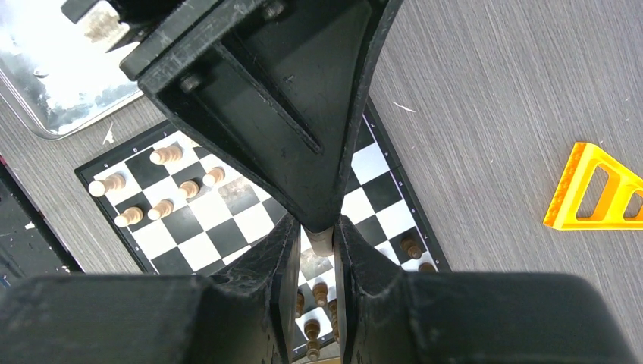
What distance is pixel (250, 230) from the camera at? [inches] 12.8
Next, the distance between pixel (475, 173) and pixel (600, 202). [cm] 15.1
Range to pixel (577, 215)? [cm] 36.4
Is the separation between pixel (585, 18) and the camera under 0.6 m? Yes.
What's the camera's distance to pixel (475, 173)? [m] 0.349
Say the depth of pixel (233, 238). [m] 0.327
